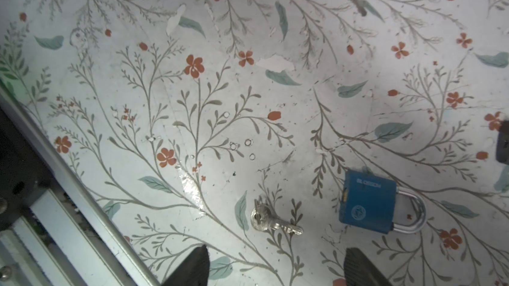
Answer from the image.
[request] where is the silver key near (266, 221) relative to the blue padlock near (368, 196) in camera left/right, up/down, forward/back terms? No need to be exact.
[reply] left 76 millimeters, down 22 millimeters, forward 14 millimeters
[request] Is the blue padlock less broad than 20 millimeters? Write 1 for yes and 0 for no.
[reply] 0
